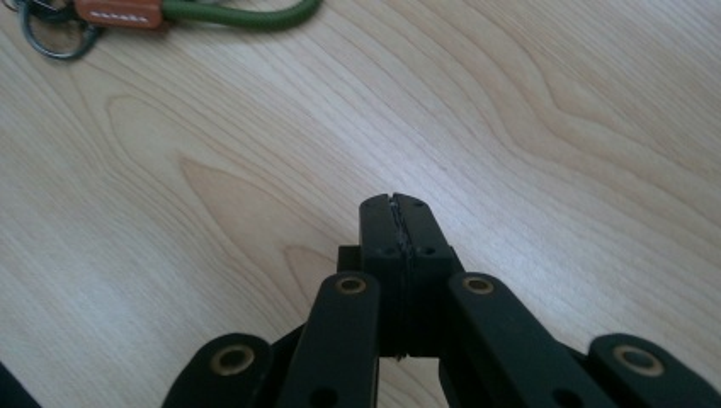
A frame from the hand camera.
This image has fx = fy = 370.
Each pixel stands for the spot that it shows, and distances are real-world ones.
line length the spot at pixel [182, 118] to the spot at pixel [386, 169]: 0.09 meters
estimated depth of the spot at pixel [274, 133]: 0.15 meters
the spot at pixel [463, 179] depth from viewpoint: 0.15 meters
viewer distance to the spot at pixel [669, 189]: 0.15 meters
